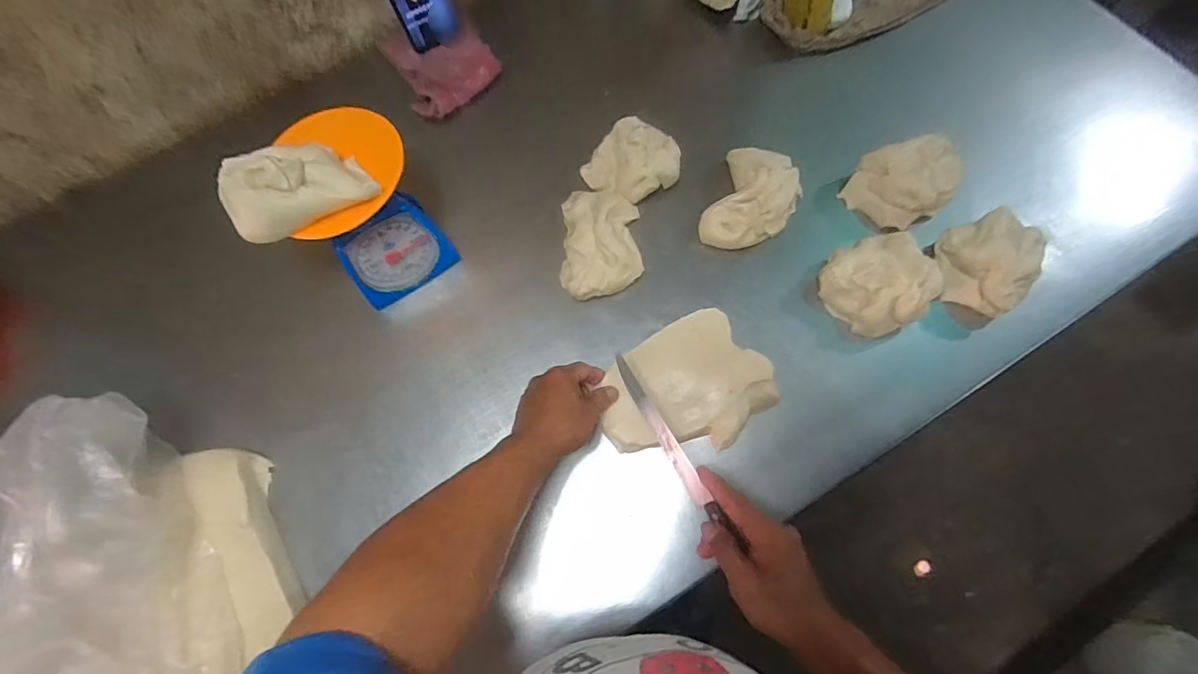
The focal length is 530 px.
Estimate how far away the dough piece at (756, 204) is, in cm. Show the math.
Edge pixels: (772, 150), (730, 250)
Physical size ≈ 13.2 cm
Apparent size = √((772 − 730)² + (250 − 150)²) = 108 px
Depth = focal length × physical size / apparent size = 530 × 13.2 / 108 = 64.8 cm
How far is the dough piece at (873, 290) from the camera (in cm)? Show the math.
Edge pixels: (829, 312), (934, 260)
Physical size ≈ 13.4 cm
Apparent size = √((934 − 829)² + (312 − 260)²) = 117 px
Depth = focal length × physical size / apparent size = 530 × 13.4 / 117 = 60.7 cm
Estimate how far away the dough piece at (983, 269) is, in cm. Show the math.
Edge pixels: (933, 255), (1045, 255)
Physical size ≈ 12.7 cm
Apparent size = 1045 − 933 = 112 px
Depth = focal length × physical size / apparent size = 530 × 12.7 / 112 = 60.1 cm
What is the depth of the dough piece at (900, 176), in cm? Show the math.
Edge pixels: (845, 207), (957, 151)
Physical size ≈ 15.2 cm
Apparent size = √((957 − 845)² + (207 − 151)²) = 125 px
Depth = focal length × physical size / apparent size = 530 × 15.2 / 125 = 64.4 cm
